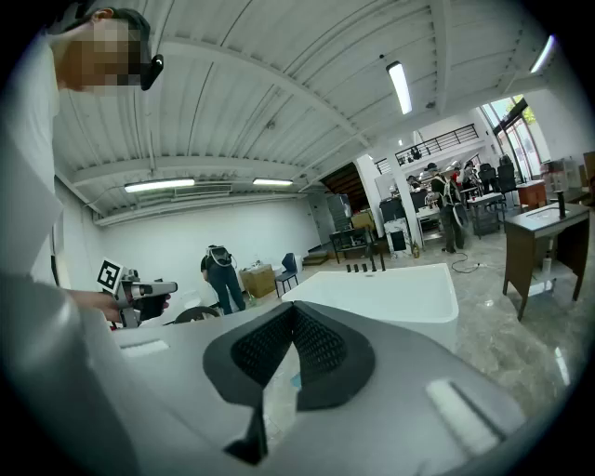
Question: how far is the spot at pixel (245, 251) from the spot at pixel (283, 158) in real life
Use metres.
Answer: ~2.527 metres

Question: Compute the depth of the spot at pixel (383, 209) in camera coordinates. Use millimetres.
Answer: ~3246 millimetres

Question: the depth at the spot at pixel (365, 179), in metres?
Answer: ~3.500 metres

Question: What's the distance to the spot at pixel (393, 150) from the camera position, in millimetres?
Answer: ~2572 millimetres

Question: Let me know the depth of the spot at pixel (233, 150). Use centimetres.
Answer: ~207.5 centimetres

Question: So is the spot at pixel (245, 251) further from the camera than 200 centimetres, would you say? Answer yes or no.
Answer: yes

